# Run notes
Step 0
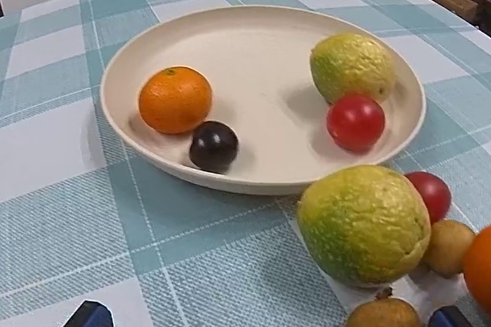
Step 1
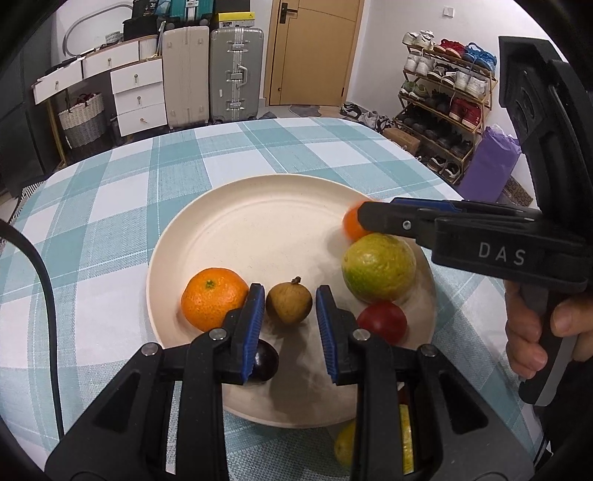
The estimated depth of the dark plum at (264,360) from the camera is 115 mm.
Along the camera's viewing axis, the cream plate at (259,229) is 212 mm out.
